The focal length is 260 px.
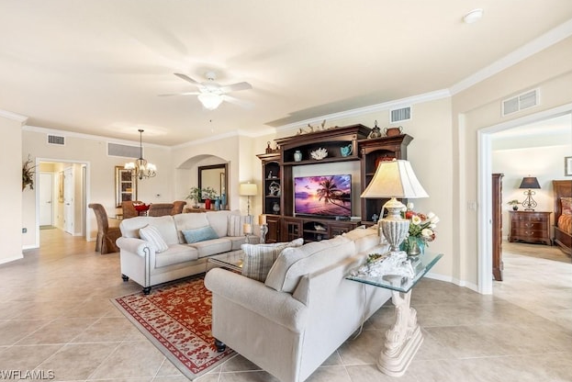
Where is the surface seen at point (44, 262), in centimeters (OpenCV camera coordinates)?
(-433, 127, 457)

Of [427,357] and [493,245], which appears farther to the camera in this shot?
[493,245]

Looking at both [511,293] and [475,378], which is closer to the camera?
[475,378]

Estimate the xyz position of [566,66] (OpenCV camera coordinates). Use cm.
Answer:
(249, -111, 228)

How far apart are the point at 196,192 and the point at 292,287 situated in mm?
6560

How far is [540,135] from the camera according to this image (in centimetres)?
604

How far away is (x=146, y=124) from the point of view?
540cm

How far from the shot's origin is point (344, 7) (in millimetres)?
1985

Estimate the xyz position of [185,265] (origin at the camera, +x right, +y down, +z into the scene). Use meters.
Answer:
(-1.40, 1.05, 3.59)

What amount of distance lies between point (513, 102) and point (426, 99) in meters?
1.15

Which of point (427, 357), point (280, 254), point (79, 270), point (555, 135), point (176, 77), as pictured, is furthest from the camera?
point (555, 135)

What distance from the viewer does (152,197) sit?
767cm

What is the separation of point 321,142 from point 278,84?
1.67 metres

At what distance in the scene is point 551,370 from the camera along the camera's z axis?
189cm

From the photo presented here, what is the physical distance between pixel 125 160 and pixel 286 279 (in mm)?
7215

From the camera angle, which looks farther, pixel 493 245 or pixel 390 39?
pixel 493 245

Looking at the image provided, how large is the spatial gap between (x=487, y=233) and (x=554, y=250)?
3.62 meters

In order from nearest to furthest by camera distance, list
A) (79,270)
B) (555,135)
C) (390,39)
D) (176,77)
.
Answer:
(390,39) → (176,77) → (79,270) → (555,135)

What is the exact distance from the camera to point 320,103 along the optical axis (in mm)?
4183

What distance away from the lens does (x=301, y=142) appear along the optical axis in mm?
4743

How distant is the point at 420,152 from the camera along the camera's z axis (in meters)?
3.93

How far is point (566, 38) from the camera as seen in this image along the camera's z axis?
2.27 m

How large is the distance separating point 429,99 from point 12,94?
20.1ft
